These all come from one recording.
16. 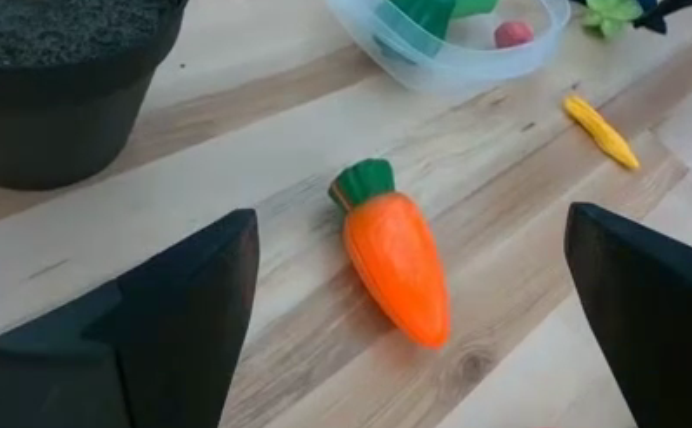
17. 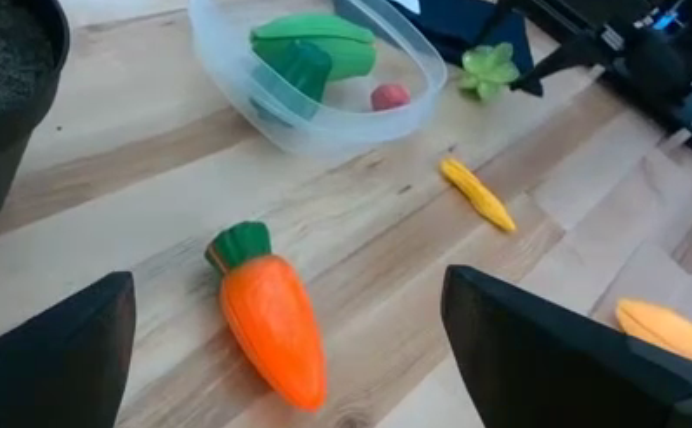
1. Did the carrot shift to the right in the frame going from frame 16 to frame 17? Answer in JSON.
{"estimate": "no"}
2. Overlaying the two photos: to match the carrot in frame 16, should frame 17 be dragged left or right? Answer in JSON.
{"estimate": "right"}
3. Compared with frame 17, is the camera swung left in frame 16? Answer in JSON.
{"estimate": "yes"}
